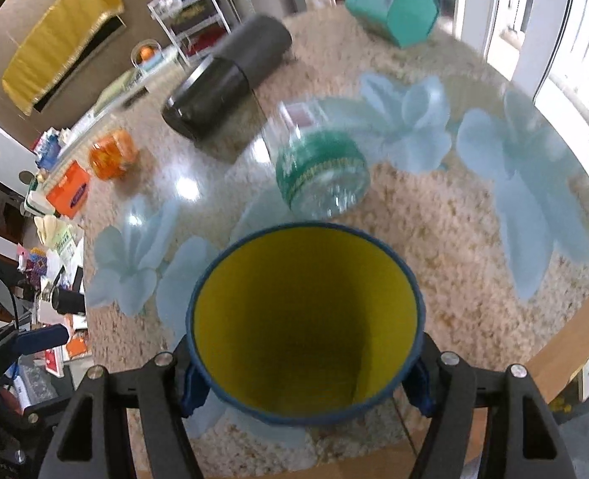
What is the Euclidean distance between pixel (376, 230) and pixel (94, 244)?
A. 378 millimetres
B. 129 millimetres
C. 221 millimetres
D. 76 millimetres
A. 378 millimetres
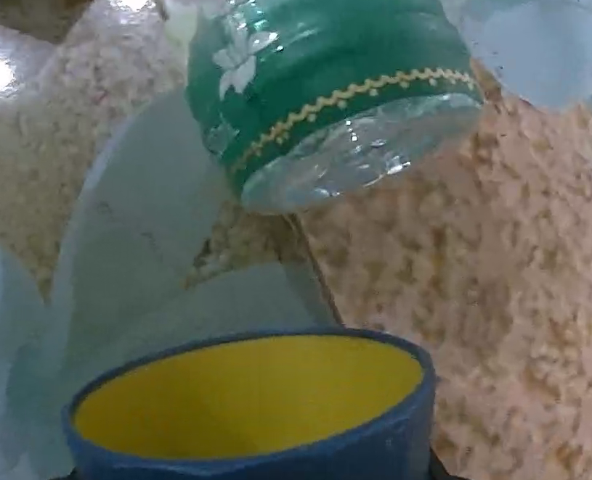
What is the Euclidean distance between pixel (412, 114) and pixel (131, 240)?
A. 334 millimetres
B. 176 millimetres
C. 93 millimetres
C. 93 millimetres
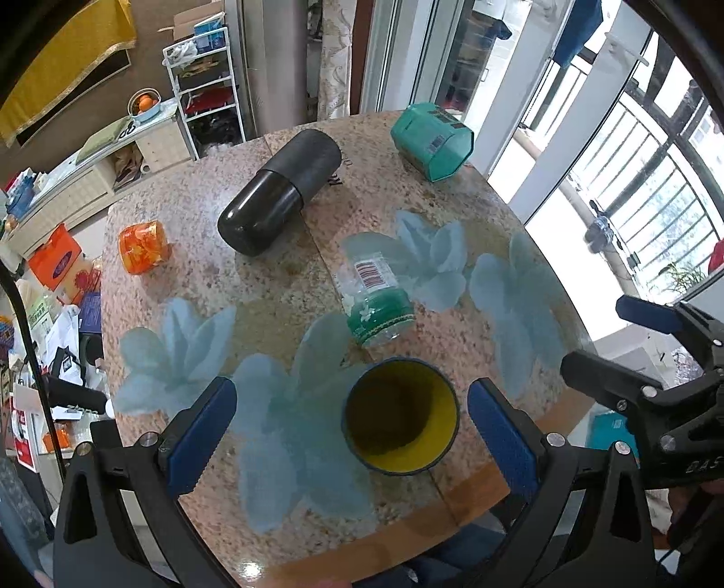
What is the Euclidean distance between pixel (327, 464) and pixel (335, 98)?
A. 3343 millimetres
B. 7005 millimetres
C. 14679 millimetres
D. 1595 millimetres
D. 1595 millimetres
